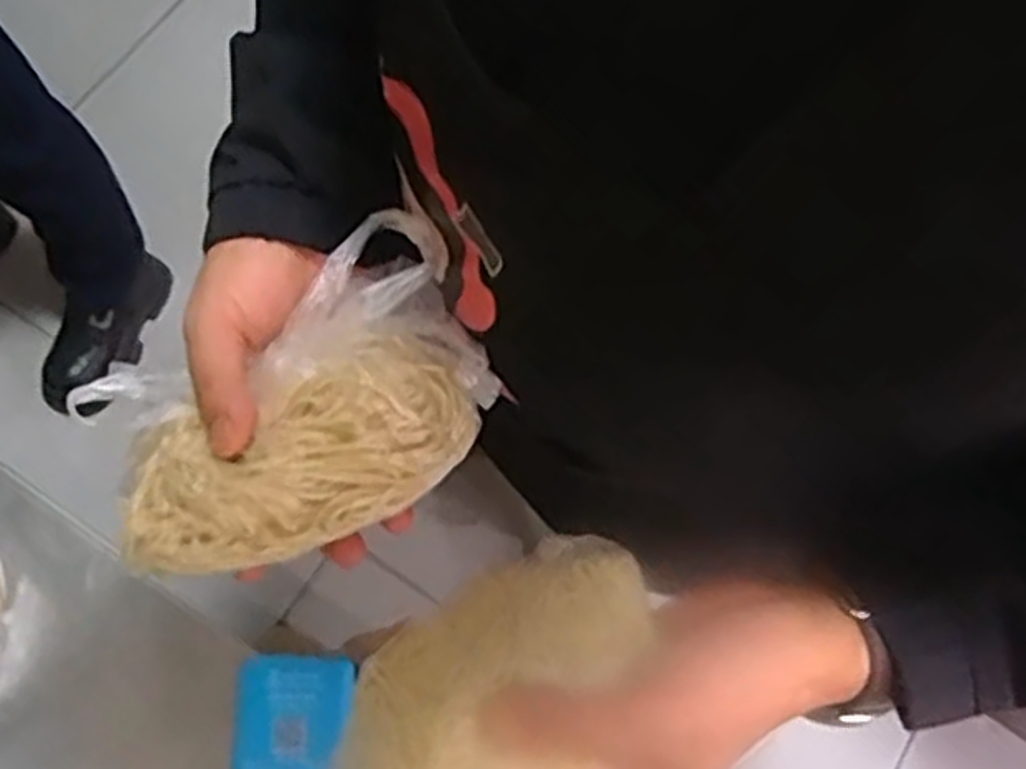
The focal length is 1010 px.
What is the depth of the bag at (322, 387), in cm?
40.2
